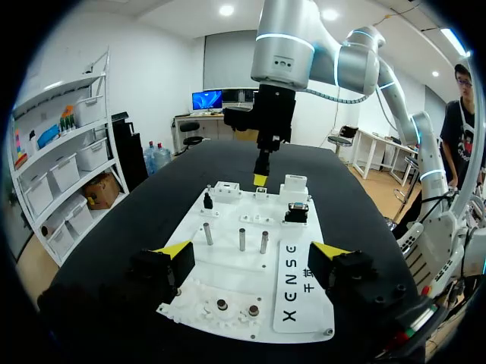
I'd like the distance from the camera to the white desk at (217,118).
222 cm.
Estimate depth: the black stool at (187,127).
213 cm.
